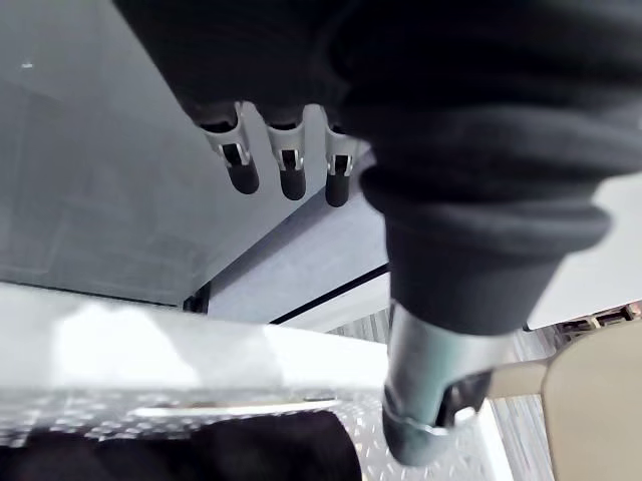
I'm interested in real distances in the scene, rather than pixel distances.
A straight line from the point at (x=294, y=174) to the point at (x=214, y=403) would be 5.0 in long.
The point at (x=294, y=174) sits 6.4 in from the camera.
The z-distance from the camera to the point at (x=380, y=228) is 13.2 in.
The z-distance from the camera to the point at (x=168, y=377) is 5.0 in.
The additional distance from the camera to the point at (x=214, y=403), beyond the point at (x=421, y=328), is 3.7 in.
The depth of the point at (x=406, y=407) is 3.0 in.
